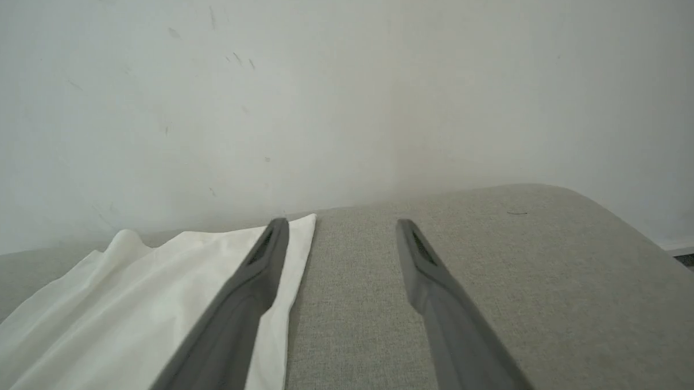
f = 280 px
Question: What margin of depth does point (399, 62) have over the white cloth at (121, 305), in centimeters? Number only.
Answer: 13.3

Question: Tell me the distance from the camera to point (371, 184). Report lengths in centimeters. Number only.
Answer: 49.7

Question: In this picture, how far from the camera is point (604, 276), in centimeters? Number only.
Answer: 22.3

Question: Any idea how far point (427, 219) is from the white cloth at (121, 305), in centimeters? Number only.
Answer: 32.0

Question: Which is nearer to us in this shot, point (204, 165) or point (502, 292)?
Answer: point (502, 292)

Question: How far do you reckon point (535, 115) is from point (502, 292), in centimeters? Number only.
Answer: 33.2

